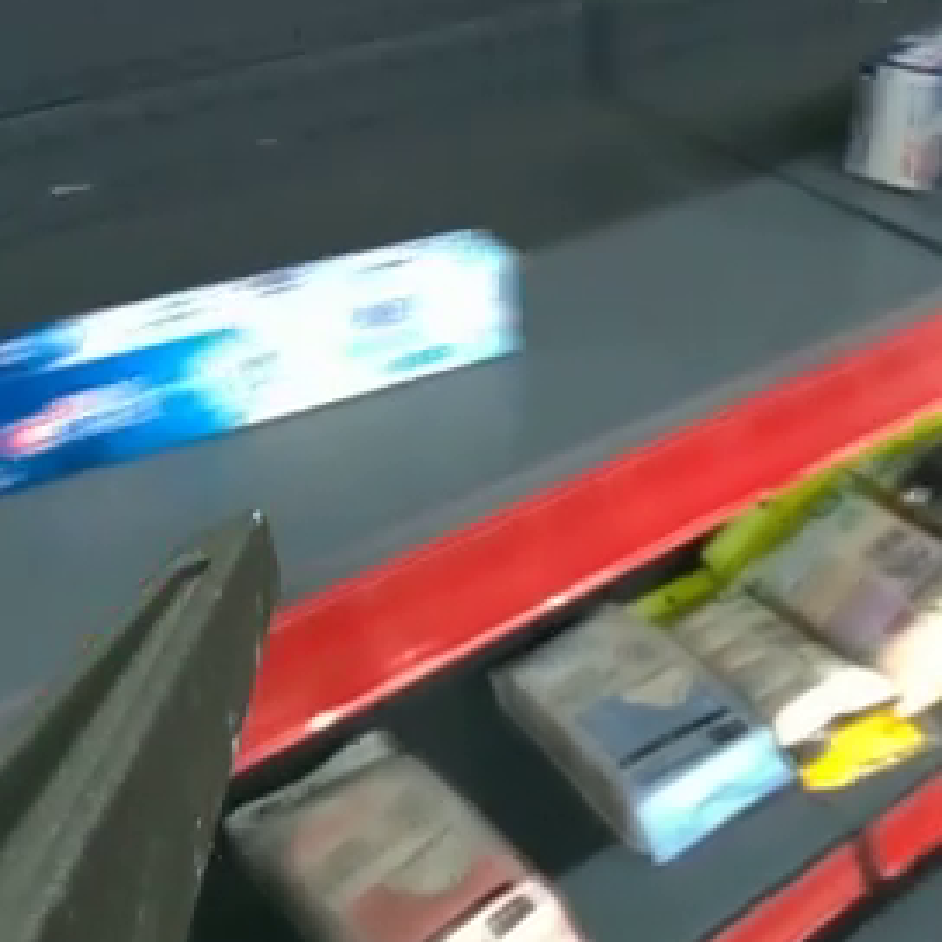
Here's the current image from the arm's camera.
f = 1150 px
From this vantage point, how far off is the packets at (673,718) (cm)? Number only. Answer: 82.0
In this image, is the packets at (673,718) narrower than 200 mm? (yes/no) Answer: Yes
